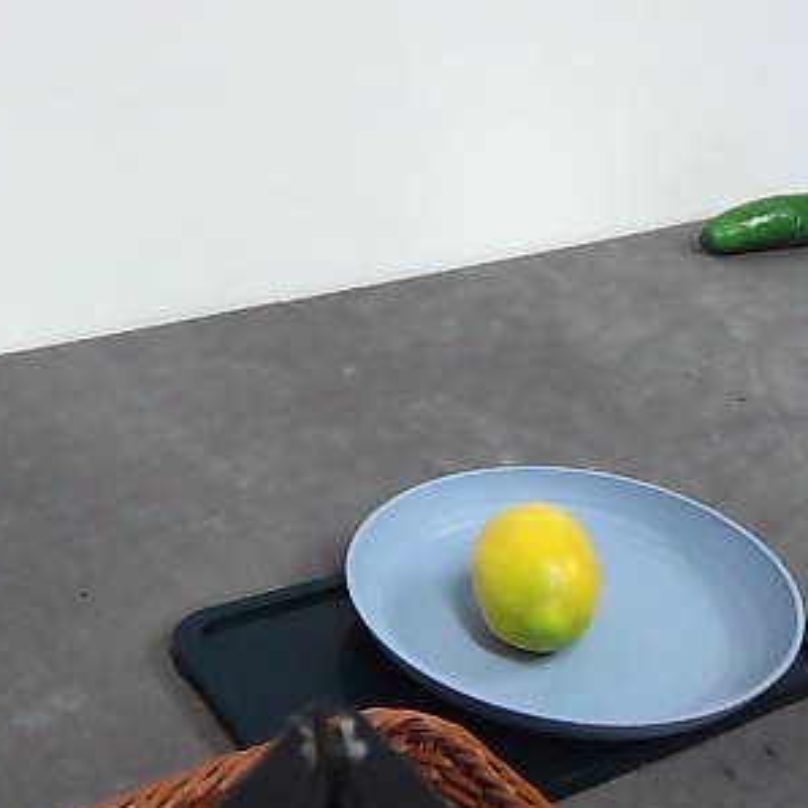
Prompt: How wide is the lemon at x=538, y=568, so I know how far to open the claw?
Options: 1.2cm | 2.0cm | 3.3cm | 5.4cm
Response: 5.4cm

